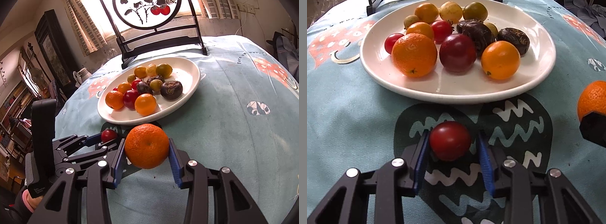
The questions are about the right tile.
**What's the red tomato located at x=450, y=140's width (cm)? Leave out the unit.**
3.0

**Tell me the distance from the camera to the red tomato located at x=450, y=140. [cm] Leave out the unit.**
10.2

